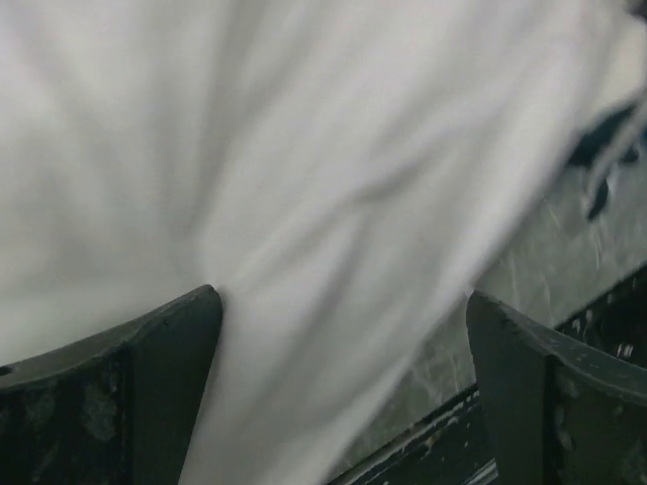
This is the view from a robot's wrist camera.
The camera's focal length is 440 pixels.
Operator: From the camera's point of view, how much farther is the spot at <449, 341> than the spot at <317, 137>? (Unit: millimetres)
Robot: roughly 202 mm
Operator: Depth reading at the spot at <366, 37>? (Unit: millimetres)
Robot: roughly 174 mm
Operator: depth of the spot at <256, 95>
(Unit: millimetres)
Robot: roughly 161 mm
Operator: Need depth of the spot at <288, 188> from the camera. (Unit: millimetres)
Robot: roughly 168 mm
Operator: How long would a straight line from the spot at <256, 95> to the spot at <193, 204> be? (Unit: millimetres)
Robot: roughly 45 mm
